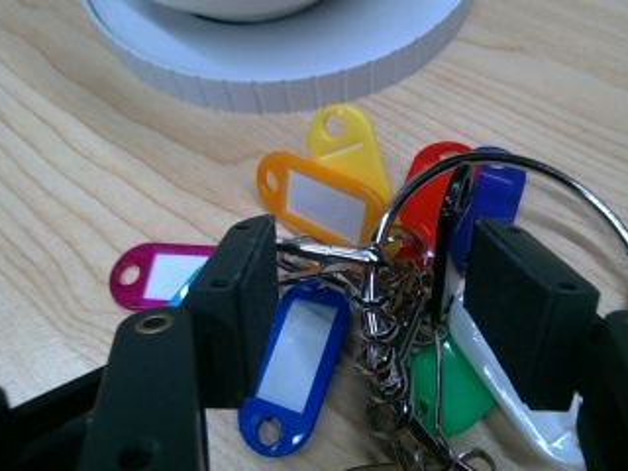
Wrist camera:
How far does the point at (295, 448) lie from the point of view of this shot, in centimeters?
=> 10.5cm
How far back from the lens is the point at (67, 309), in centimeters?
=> 13.2cm
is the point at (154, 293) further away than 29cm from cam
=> No
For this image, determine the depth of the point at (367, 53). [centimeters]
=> 14.7cm
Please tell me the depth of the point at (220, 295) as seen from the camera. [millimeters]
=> 70mm
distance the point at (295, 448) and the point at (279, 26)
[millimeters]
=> 139mm
